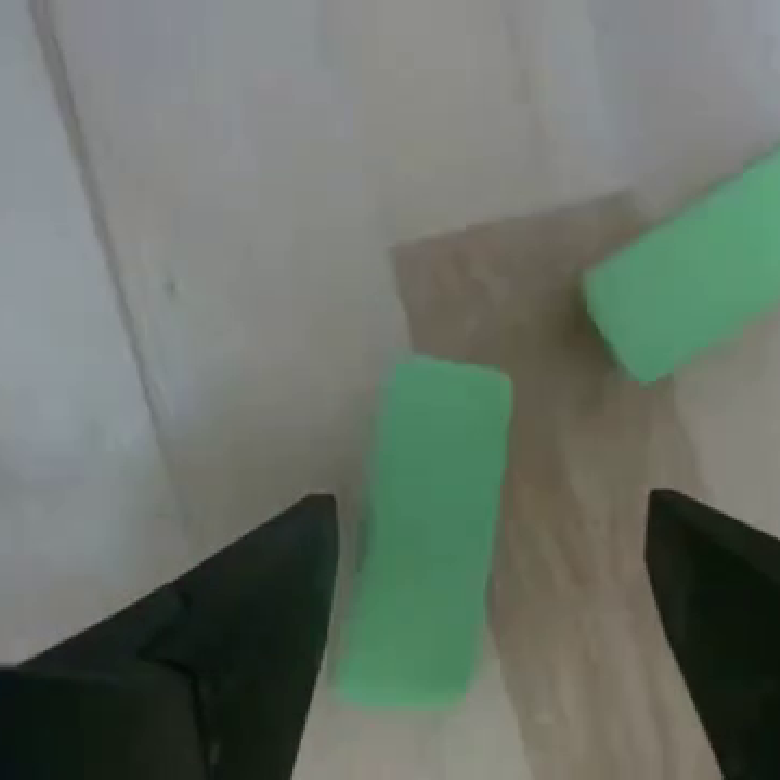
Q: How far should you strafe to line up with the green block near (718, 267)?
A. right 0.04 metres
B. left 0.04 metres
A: A
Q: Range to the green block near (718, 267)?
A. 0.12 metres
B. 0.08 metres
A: A
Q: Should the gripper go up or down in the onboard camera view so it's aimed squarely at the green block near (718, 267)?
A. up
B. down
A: A
